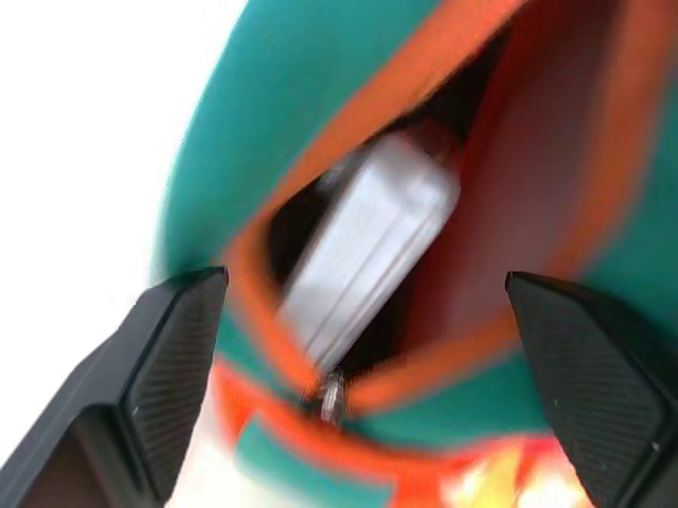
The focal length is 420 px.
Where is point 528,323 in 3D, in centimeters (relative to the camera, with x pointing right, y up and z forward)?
(4.1, -1.5, 9.0)

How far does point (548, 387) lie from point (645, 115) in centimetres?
5.4

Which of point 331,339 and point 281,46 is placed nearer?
point 281,46

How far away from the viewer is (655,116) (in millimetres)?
72

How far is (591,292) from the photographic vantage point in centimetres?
7.8

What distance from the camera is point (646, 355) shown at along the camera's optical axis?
0.06 meters

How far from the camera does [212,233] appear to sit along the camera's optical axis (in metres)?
0.09

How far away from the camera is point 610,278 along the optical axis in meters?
0.08

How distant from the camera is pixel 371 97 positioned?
0.261 ft

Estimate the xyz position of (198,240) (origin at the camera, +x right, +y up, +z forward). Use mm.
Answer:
(-31, 3, 92)

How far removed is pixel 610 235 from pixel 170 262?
93 mm

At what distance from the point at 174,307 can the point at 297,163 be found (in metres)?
0.04

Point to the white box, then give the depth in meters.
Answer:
(367, 246), 0.109 meters

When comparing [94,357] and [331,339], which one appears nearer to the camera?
[94,357]

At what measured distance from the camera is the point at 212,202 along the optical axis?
3.46 inches

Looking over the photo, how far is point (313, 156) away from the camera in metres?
0.08

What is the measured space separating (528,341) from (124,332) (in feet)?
0.26
